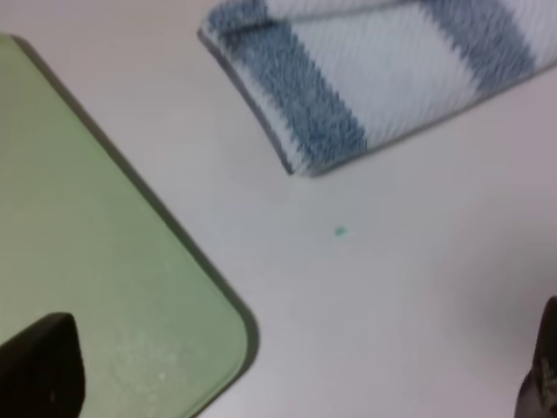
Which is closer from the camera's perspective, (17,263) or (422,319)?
(422,319)

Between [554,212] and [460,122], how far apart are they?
0.303ft

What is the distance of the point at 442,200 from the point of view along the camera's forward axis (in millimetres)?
409

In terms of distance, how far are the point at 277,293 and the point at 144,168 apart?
15.0 centimetres

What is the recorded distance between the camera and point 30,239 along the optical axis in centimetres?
45.6

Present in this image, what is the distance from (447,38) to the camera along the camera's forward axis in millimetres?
395

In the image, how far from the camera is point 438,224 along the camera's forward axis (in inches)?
16.01

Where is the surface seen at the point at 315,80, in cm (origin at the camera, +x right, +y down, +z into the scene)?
(2.7, -9.4, 40.3)

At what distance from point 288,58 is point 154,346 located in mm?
240

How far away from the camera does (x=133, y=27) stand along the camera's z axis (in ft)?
1.55

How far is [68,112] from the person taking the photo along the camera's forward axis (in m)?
0.47

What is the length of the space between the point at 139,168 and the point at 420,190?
0.737 ft

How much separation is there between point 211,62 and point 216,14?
6.1 centimetres

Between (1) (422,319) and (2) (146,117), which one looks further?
(2) (146,117)

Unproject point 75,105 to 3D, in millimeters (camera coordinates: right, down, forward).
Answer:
(-172, -88, 470)

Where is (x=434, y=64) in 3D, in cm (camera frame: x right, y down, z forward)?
(11.1, -10.3, 39.3)

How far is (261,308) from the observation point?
1.368 feet

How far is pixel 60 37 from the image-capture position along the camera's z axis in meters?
0.48

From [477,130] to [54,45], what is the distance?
361 mm

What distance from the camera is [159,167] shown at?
449mm

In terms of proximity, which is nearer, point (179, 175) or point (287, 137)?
point (287, 137)
